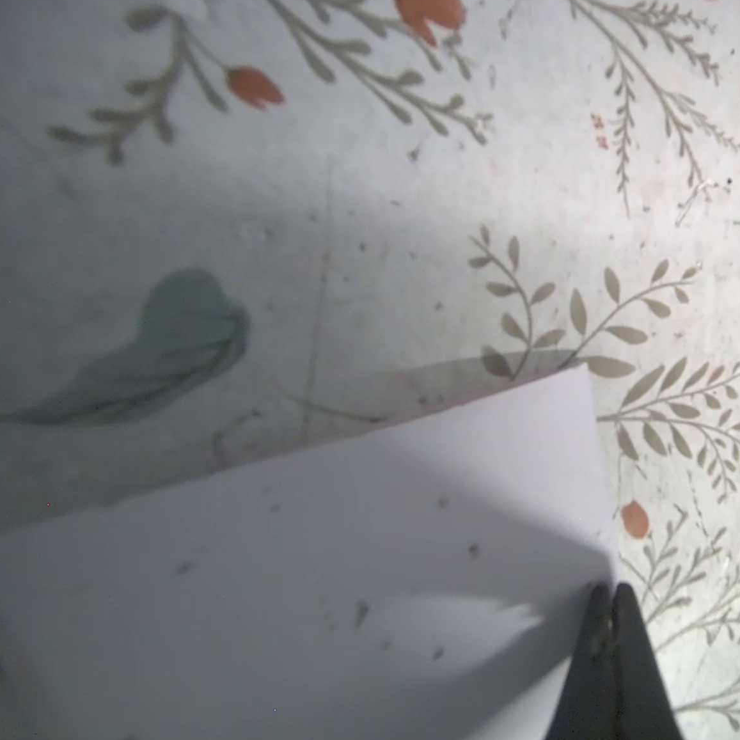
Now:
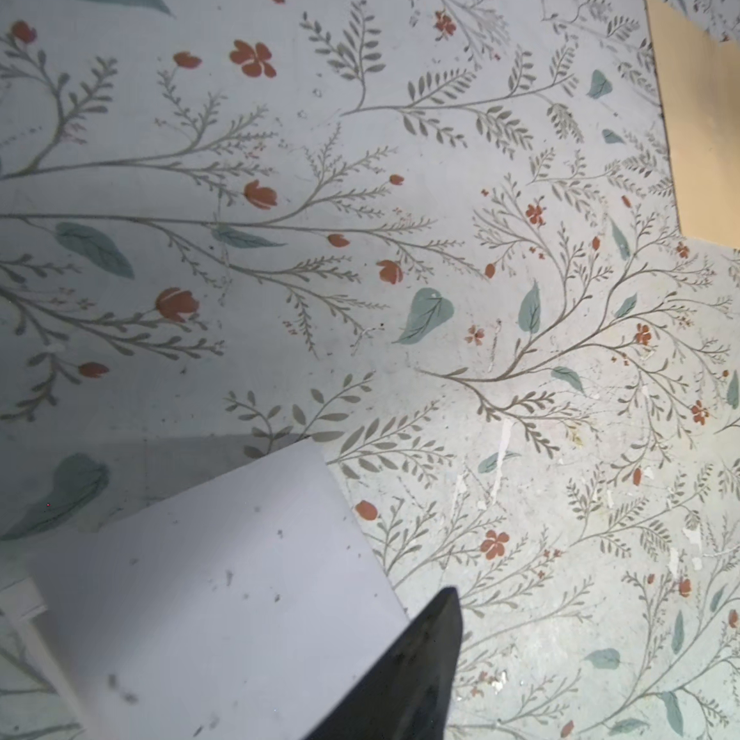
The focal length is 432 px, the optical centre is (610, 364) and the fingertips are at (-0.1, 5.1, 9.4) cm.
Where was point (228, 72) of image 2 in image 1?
out of view
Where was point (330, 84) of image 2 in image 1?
out of view
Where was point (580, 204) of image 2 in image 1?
out of view
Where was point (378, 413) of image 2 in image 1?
[688, 348]
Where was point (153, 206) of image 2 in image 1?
out of view
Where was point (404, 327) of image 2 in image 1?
out of view
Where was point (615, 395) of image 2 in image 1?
out of view
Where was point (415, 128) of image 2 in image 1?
out of view
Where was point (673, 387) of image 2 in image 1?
out of view
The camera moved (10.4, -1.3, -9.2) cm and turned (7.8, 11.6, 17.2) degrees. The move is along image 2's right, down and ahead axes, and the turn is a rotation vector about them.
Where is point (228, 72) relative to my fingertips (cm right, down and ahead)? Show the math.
Same point in image 1: out of view, so can't triangulate
Estimated depth ≈ 18.5 cm
Right of the camera ≈ -16.5 cm
Down from the camera ≈ -11.8 cm
From the fingertips = (right, down, depth) − fingertips = (-16.5, -11.8, 18.5) − (-0.1, 5.1, 9.4) = (-16.4, -16.9, 9.1) cm
Is that point where the fingertips would close? no
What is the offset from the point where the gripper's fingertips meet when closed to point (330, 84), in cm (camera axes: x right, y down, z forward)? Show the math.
Same point in image 1: out of view, so can't triangulate
Estimated depth ≈ 21.0 cm
Right of the camera ≈ -13.7 cm
Down from the camera ≈ -12.8 cm
From the fingertips = (right, down, depth) − fingertips = (-13.7, -12.8, 21.0) − (-0.1, 5.1, 9.4) = (-13.6, -17.9, 11.6) cm
Is that point where the fingertips would close? no
